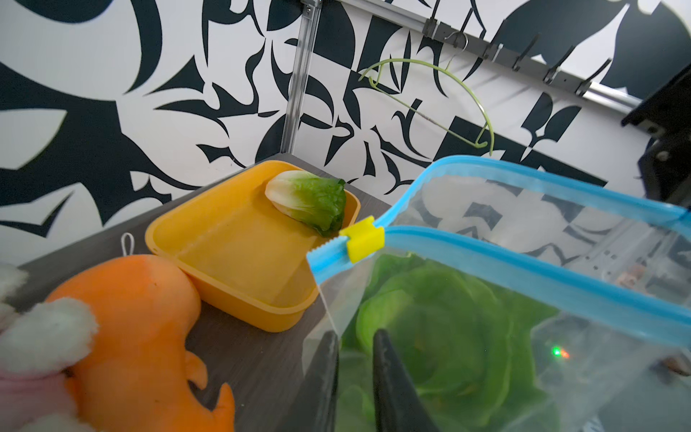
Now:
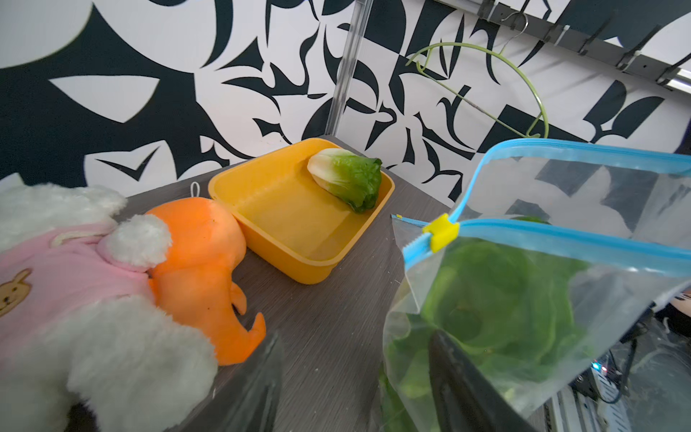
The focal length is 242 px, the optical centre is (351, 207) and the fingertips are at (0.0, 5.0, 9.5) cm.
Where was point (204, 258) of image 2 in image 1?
[146, 335]
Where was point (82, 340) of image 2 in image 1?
out of view
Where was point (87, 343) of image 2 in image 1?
out of view
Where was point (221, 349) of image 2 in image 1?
out of view
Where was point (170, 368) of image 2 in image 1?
out of view
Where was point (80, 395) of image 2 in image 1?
out of view
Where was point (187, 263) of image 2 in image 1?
[122, 347]
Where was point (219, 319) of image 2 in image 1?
[172, 410]
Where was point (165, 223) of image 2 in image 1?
[85, 304]
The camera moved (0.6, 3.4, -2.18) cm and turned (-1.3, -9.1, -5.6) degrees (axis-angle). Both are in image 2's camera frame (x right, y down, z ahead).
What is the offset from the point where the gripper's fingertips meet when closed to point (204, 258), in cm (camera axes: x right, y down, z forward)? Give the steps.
In image 1: (146, 335)
Lens distortion: small, but non-square pixels can throw off triangulation
Depth by eye ≈ 27.3 cm
Right of the camera ≈ -16.7 cm
Down from the camera ≈ 5.4 cm
From the fingertips = (right, down, depth) - fingertips = (-16.7, 5.4, 27.3) - (0.0, 5.0, 9.5) = (-16.7, 0.4, 17.8) cm
Would the fingertips close on that exact spot? no
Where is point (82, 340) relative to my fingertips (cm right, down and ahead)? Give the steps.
In image 1: out of view, so can't triangulate
Depth by eye ≈ 17.7 cm
Right of the camera ≈ -19.8 cm
Down from the camera ≈ 9.1 cm
From the fingertips = (right, down, depth) - fingertips = (-19.8, 9.1, 17.7) - (0.0, 5.0, 9.5) = (-19.8, 4.1, 8.2) cm
Would the fingertips close on that exact spot? no
